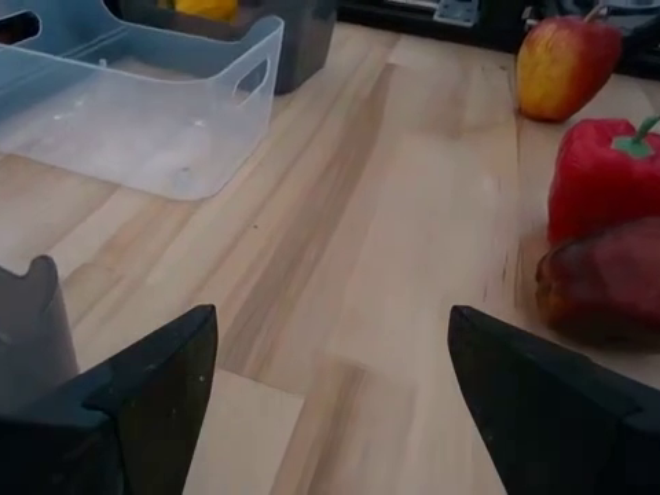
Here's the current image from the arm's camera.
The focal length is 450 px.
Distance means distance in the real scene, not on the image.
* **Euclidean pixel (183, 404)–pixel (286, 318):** 14 centimetres
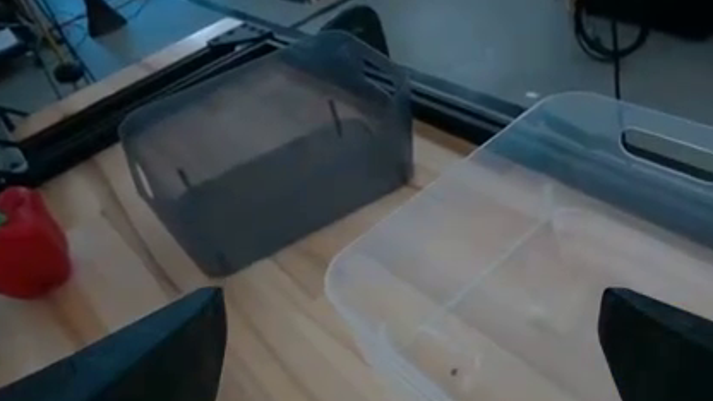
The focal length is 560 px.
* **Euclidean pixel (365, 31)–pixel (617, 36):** 193 centimetres
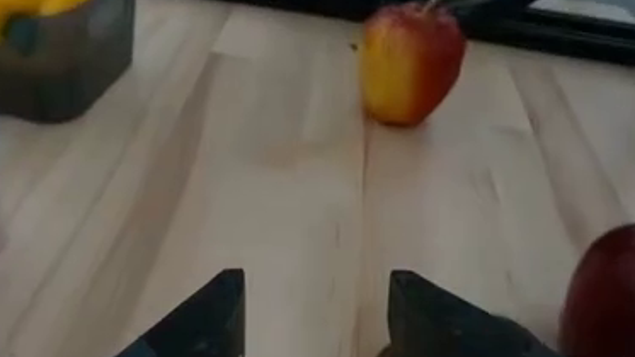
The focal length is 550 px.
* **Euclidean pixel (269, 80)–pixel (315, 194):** 15 centimetres
